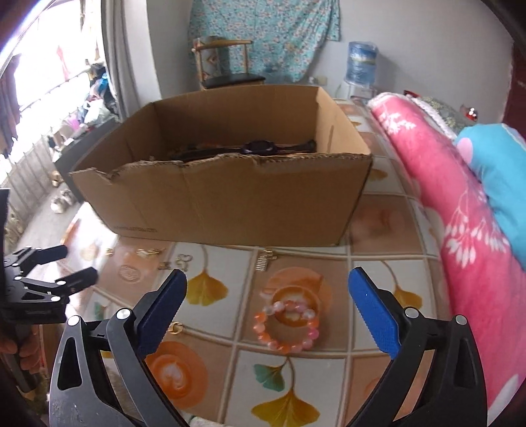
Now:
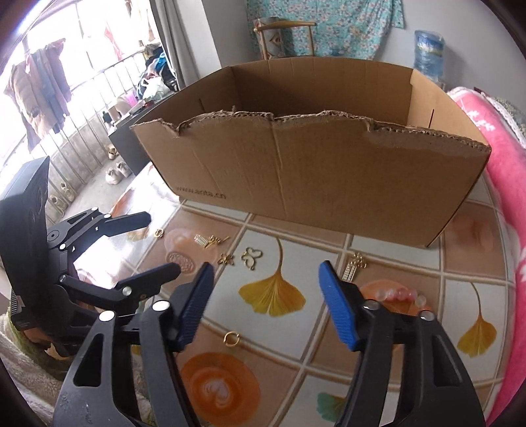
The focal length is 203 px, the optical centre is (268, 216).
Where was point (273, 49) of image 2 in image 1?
[209, 68]
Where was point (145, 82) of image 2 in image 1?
[88, 105]
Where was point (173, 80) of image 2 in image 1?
[114, 103]
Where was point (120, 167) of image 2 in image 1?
[65, 194]
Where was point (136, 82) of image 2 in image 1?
[79, 105]
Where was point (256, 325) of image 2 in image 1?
[192, 314]
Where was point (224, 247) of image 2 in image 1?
[161, 256]
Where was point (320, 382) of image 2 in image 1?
[251, 355]
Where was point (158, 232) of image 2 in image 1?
[109, 250]
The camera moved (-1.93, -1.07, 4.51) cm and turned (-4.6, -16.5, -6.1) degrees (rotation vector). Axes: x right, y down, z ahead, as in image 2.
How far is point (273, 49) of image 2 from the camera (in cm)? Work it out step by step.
Match in image 1: (209, 68)
Lens distortion: too large to triangulate
Estimated depth ≈ 124.2 cm
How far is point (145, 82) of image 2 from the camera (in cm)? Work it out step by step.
Match in image 1: (88, 105)
Lens distortion: too large to triangulate
Estimated depth ≈ 106.6 cm
